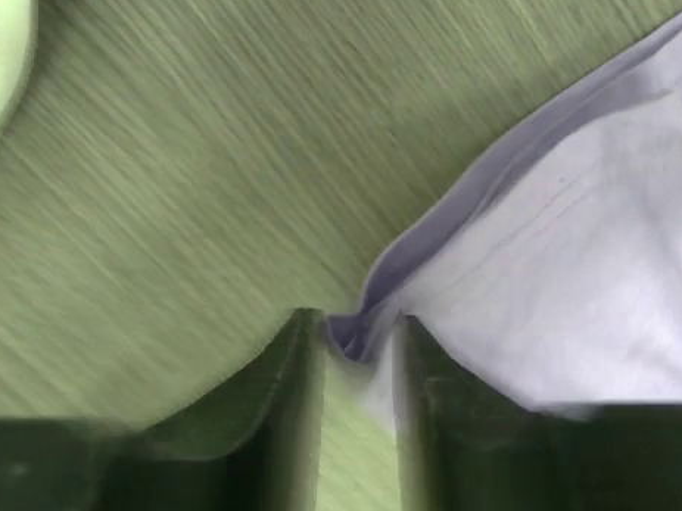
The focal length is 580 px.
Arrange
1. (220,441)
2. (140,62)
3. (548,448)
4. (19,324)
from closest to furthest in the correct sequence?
(548,448) < (220,441) < (140,62) < (19,324)

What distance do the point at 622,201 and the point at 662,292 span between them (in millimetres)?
37

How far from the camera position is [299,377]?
12.4 cm

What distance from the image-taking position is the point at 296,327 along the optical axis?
0.130m

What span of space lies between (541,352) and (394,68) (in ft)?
0.352

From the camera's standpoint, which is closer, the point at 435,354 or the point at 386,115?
the point at 435,354

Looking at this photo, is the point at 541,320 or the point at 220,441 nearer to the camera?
the point at 220,441

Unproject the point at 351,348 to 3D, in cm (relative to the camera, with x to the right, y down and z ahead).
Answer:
(0.4, 3.2, 19.9)

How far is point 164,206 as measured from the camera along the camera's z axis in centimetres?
18.9

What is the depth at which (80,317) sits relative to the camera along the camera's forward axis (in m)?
0.200

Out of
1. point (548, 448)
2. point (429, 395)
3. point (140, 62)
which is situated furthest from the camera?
point (140, 62)

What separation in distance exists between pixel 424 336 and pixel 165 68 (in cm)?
11.7

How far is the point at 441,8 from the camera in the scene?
17.2 centimetres

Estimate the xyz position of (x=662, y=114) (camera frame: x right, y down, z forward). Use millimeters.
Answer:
(103, -45, 179)

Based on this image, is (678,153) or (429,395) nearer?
(429,395)

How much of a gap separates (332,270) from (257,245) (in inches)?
1.03

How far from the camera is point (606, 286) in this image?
0.188m

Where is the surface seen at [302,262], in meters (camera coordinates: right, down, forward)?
(-0.013, 0.002, 0.194)

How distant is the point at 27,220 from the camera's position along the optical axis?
0.626 feet

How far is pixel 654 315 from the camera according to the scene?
0.633 ft

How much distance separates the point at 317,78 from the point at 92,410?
5.51 inches

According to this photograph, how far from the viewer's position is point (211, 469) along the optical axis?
0.053m

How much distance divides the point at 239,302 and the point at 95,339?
52 millimetres
